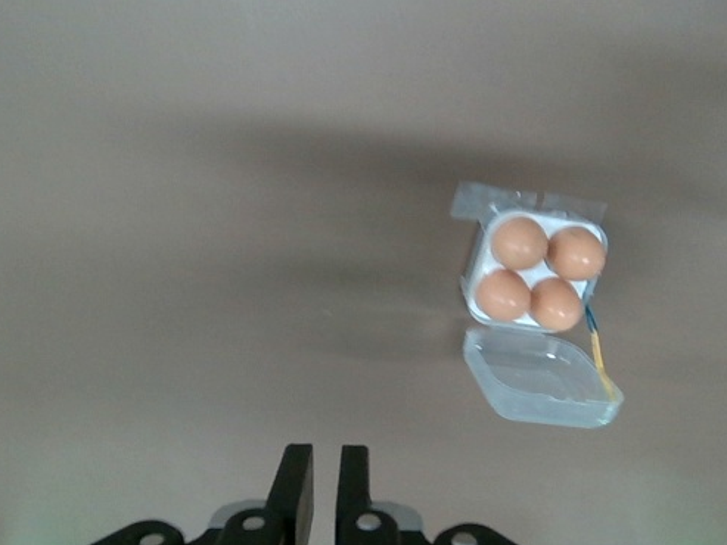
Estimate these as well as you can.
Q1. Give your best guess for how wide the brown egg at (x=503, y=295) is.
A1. Close to 4.0 cm.

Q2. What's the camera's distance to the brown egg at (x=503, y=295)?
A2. The brown egg at (x=503, y=295) sits about 45.3 cm away.

